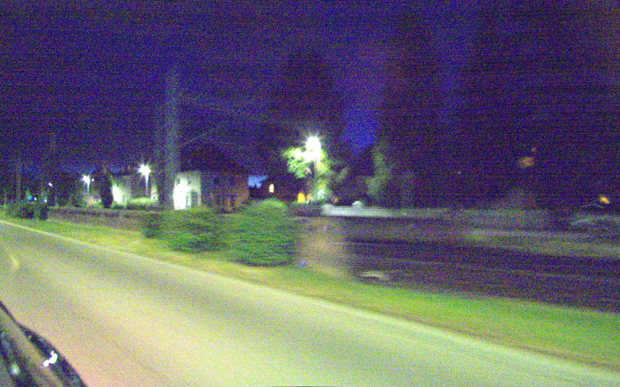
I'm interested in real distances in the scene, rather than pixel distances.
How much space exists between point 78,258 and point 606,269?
12861 mm

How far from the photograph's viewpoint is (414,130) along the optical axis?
20474 millimetres

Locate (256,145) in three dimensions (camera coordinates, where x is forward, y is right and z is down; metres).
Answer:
(28.35, -4.31, -4.04)

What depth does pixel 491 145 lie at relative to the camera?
18606 millimetres

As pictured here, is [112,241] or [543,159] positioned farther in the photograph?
[543,159]

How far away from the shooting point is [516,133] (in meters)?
18.1

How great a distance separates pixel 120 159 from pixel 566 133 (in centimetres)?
3124

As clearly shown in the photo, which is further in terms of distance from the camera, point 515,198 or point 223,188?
point 223,188

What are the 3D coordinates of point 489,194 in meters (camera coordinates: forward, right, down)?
(20.53, 11.76, 0.14)

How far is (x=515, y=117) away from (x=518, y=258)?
622 inches

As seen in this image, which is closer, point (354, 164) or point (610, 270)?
point (610, 270)

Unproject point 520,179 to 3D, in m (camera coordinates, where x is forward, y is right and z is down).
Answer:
(17.07, 11.40, -0.69)

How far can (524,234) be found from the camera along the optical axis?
1408cm

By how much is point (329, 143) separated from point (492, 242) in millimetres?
17593

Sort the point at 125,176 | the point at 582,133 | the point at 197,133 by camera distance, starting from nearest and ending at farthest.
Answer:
1. the point at 197,133
2. the point at 582,133
3. the point at 125,176

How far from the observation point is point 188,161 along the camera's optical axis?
47.6 metres

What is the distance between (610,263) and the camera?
7.86 metres

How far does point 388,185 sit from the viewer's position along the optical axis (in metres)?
21.8

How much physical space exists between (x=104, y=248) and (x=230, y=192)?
124ft

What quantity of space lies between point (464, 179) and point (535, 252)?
1165 cm

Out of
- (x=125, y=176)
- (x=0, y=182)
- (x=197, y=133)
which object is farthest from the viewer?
(x=125, y=176)

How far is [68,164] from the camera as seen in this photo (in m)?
37.2

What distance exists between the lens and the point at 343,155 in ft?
94.3
